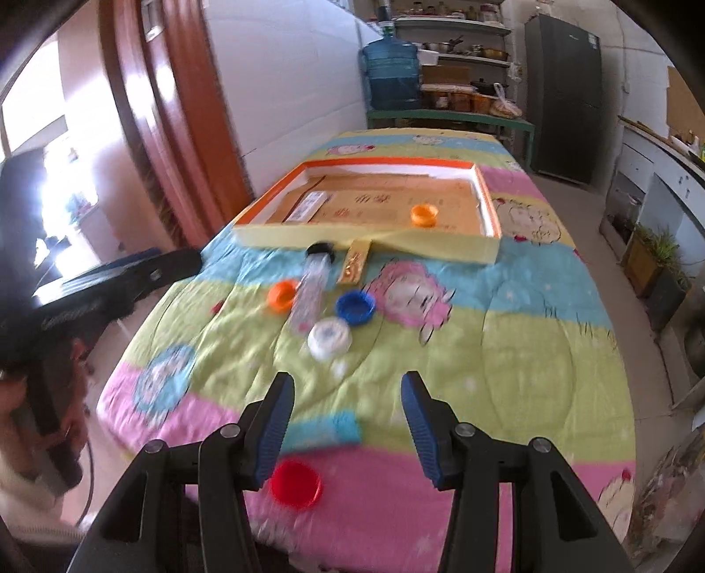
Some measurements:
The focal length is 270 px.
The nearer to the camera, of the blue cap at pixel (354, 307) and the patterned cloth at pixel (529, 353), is the patterned cloth.
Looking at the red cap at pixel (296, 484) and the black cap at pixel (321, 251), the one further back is the black cap.
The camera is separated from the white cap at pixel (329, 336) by 196 millimetres.
